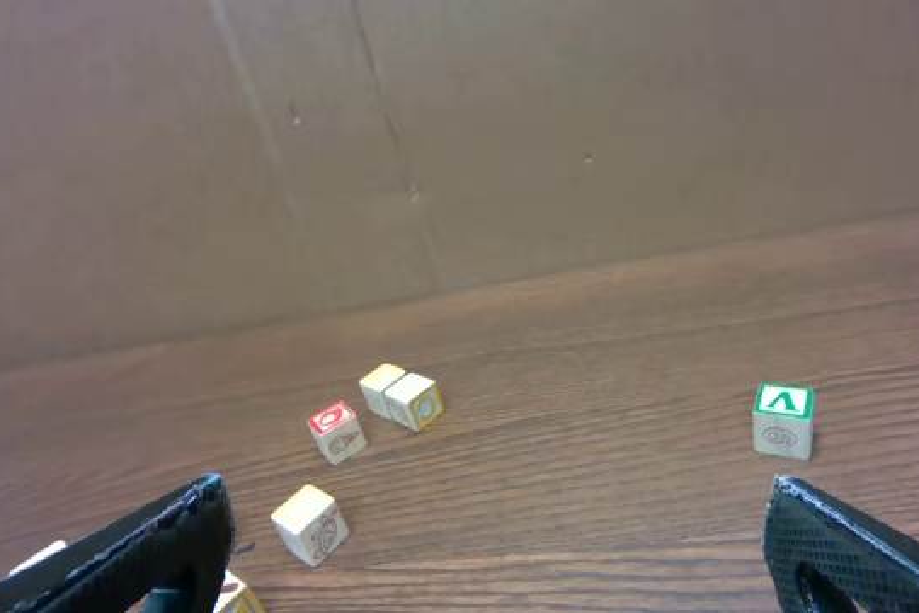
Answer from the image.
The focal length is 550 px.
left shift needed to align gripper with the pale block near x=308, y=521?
Yes.
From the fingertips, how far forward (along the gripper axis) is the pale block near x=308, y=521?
0.169 meters.
